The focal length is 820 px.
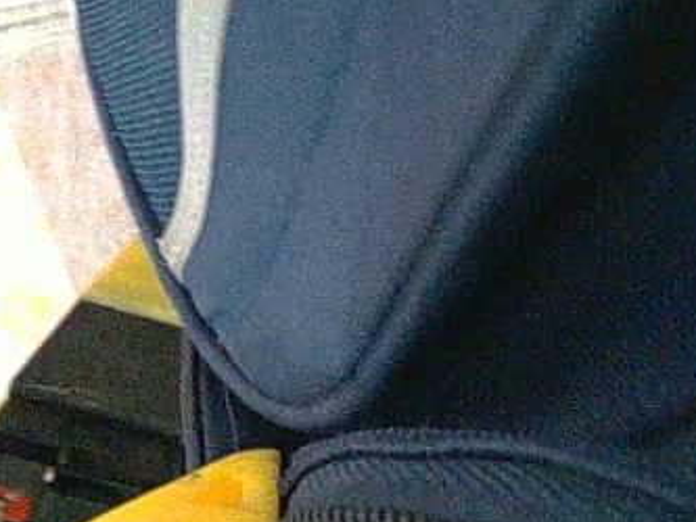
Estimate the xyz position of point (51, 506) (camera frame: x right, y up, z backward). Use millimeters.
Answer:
(-78, -65, -217)

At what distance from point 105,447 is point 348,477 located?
19.5cm

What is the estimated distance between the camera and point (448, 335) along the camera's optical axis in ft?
0.33

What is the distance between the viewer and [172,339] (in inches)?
9.97

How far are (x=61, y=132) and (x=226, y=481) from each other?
1.678ft

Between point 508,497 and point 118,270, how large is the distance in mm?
217

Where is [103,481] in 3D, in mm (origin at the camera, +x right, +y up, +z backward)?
(-72, -64, -240)

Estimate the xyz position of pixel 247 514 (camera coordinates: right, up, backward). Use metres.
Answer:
(-0.009, -0.023, -0.078)

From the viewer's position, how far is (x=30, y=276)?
0.74 meters

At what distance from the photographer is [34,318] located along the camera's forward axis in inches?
28.79

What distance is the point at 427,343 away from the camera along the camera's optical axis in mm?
101

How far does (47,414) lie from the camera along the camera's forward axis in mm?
241

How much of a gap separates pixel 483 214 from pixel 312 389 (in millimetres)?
40

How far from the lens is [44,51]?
1.697 ft

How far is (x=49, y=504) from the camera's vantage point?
0.22 meters

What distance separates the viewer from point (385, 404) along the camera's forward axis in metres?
0.11
